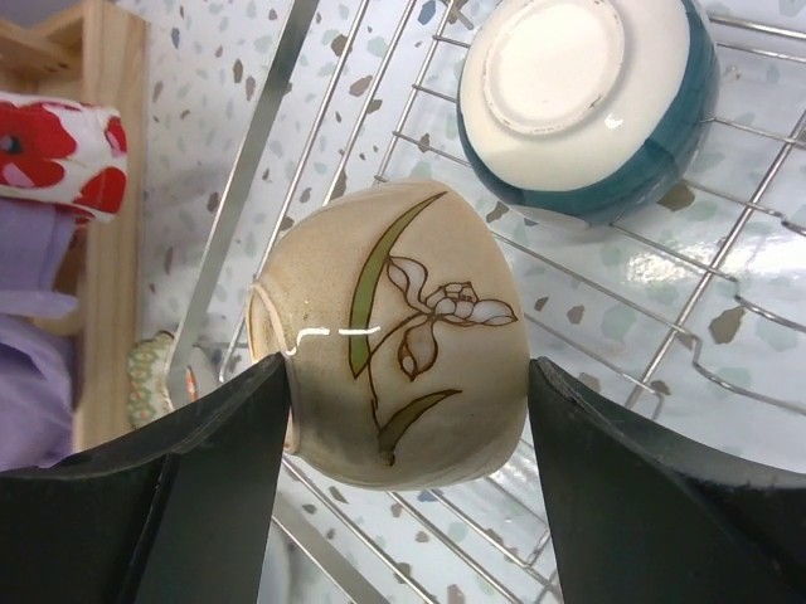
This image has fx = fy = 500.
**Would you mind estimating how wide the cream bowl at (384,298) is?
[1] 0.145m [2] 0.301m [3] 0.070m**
[3]

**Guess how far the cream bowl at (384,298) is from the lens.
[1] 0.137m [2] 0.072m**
[1]

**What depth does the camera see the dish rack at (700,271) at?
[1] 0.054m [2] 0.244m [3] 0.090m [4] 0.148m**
[2]

